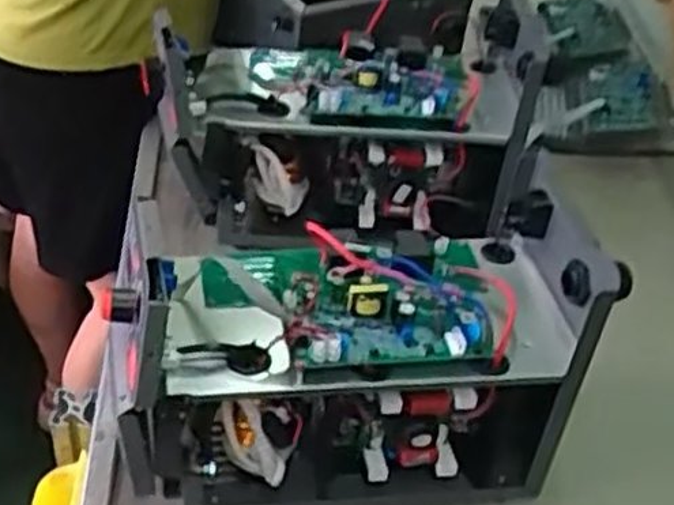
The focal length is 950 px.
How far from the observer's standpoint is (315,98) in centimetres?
85.0

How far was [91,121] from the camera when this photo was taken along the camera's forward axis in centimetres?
106.8

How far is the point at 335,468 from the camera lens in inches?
29.26

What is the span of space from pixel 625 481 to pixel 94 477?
417 millimetres

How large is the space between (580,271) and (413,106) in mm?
269

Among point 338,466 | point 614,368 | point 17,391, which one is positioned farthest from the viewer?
point 17,391

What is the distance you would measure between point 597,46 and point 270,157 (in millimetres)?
611

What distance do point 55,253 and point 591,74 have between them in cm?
70.6

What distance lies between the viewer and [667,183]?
1.15 m

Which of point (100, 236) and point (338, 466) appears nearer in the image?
point (338, 466)

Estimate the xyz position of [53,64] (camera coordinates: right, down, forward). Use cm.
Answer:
(-31.4, -21.0, 103.4)

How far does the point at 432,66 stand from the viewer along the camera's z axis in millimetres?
919

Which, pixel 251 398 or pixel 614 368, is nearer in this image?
pixel 251 398

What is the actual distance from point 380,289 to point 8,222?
3.619 feet

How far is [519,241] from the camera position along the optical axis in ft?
2.45

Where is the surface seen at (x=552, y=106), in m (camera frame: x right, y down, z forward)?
(0.248, -0.170, 1.165)

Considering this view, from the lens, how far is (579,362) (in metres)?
0.65

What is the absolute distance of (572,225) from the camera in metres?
0.72

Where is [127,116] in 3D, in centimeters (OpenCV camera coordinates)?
(-22.9, -14.9, 102.4)

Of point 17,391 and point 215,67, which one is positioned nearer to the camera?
point 215,67

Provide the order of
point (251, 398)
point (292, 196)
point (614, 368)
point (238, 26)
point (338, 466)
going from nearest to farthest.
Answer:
1. point (251, 398)
2. point (338, 466)
3. point (614, 368)
4. point (292, 196)
5. point (238, 26)

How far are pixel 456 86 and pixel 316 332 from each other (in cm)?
36.7

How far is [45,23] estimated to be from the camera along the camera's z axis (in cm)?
102.1
